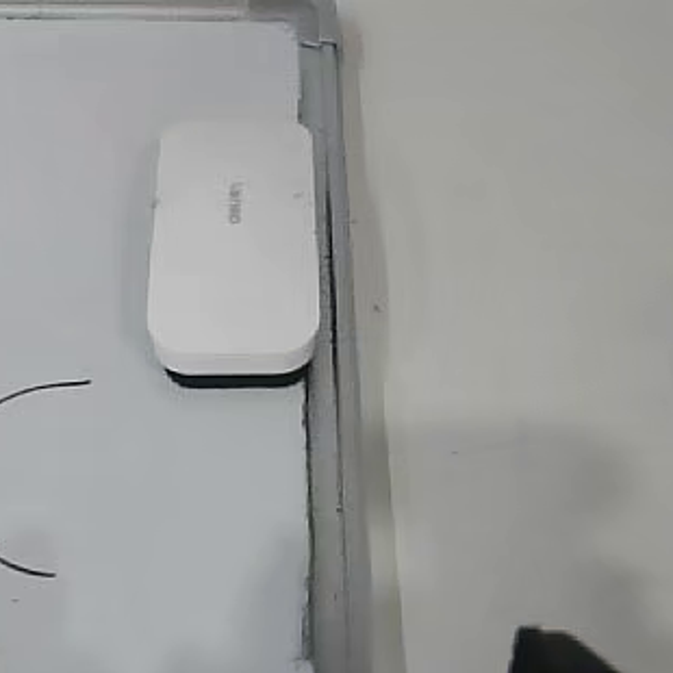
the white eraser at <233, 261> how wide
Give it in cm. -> Around 6 cm
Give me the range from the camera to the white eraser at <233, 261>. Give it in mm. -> Around 379 mm
